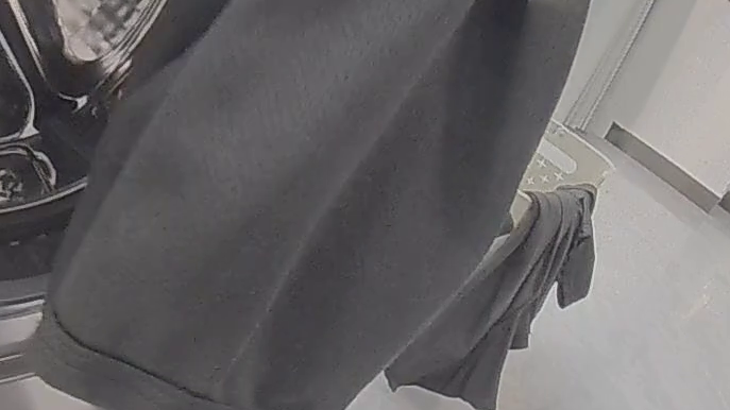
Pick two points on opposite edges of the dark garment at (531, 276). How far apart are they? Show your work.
Real size ≈ 34.9 cm
Endpoints: (437, 392), (593, 202)
Apparent size = √((593 − 437)² + (392 − 202)²) = 246 px
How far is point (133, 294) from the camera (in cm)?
11.0
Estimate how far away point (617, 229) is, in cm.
158.3
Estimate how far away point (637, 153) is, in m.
2.24
